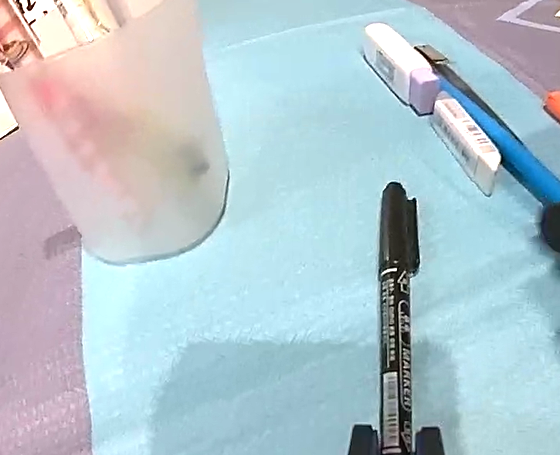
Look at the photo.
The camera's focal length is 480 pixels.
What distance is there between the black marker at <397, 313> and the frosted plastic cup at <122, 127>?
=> About 108 mm apart.
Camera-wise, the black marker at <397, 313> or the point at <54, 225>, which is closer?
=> The black marker at <397, 313> is nearer.
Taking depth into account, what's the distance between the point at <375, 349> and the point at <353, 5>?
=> Estimated: 305 mm.
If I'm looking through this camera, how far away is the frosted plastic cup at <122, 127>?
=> It's 147 mm away.
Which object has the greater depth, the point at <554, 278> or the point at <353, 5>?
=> The point at <353, 5> is the more distant one.
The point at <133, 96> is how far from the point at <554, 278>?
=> roughly 160 mm
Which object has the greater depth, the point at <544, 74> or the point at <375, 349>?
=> The point at <544, 74> is deeper.
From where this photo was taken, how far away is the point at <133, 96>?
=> Maybe 142 mm.
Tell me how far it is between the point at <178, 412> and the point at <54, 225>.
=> Roughly 128 mm in a straight line.
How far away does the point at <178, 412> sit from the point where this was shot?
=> That's 142 mm.
